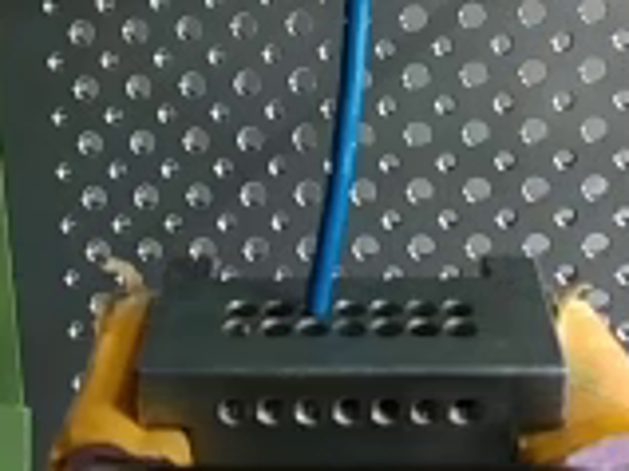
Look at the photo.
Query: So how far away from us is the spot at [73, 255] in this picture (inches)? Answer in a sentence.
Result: Along the camera's viewing axis, the spot at [73, 255] is 17.4 in out.
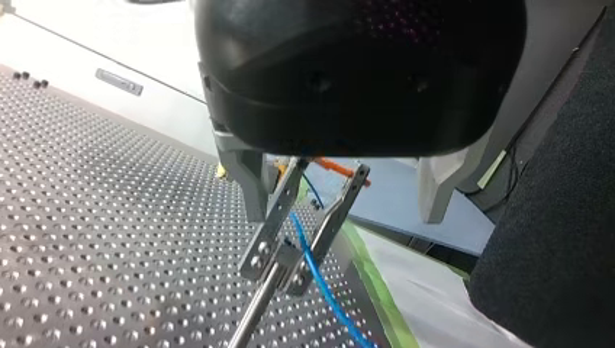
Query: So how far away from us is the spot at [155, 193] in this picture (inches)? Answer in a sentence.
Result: Along the camera's viewing axis, the spot at [155, 193] is 20.0 in out.
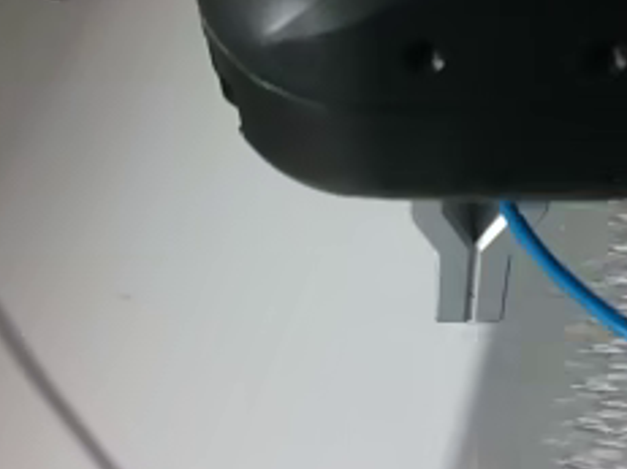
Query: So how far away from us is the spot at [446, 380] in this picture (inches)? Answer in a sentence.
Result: Along the camera's viewing axis, the spot at [446, 380] is 16.8 in out.
